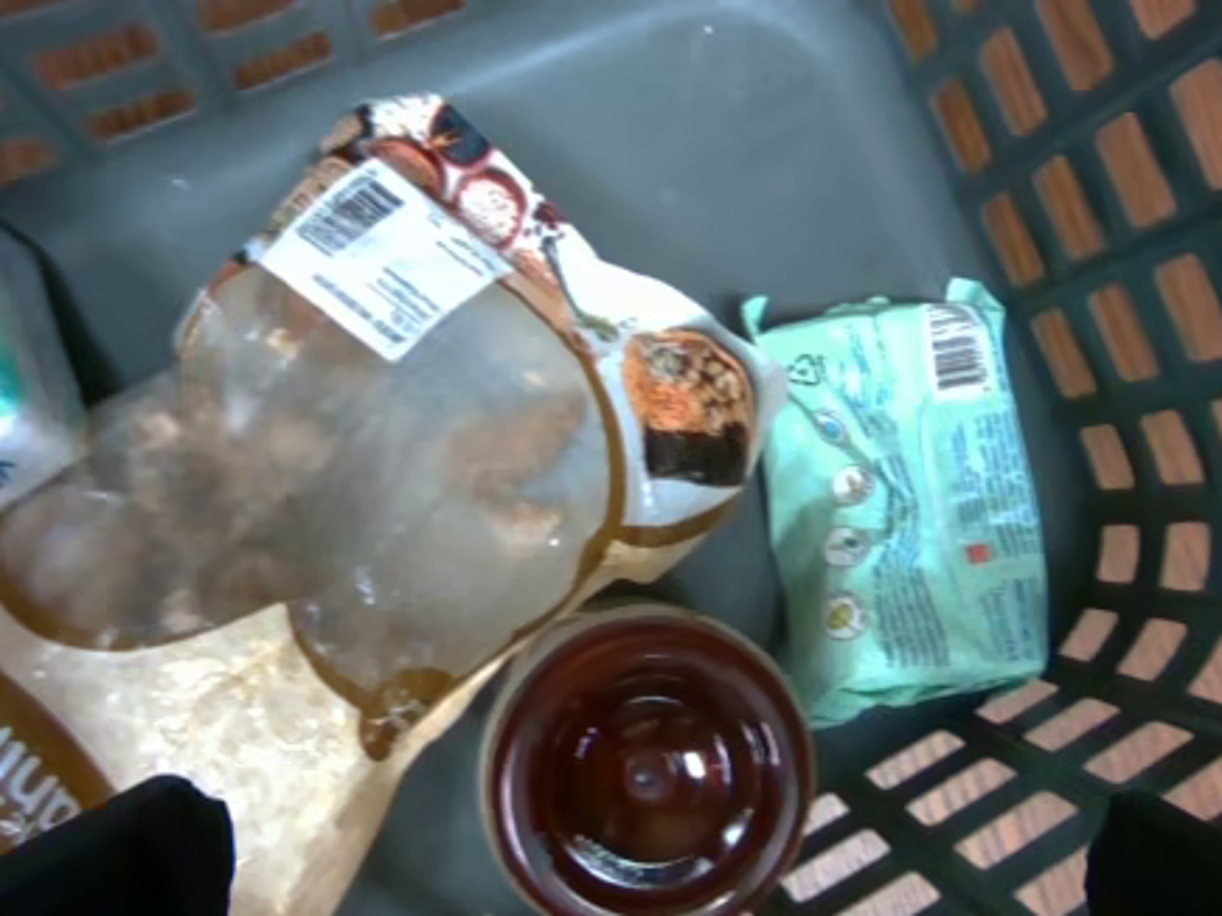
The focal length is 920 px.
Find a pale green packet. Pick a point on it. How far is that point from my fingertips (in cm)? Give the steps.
Where the fingertips would meet: pixel (639, 830), depth ≈ 9.5 cm
Pale green packet: pixel (905, 509), depth ≈ 24.4 cm
Forward = object depth - fingertip depth = 24.4 - 9.5 = 14.9 cm
Right of the fingertips ≈ 7.0 cm
Down from the fingertips ≈ -3.3 cm
Distance = √(forward² + right² + down²) = √(14.9² + 7.0² + (-3.3)²) = 16.8 cm
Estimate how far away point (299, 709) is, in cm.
18.5
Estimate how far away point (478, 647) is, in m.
0.198
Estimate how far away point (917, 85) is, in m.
0.259
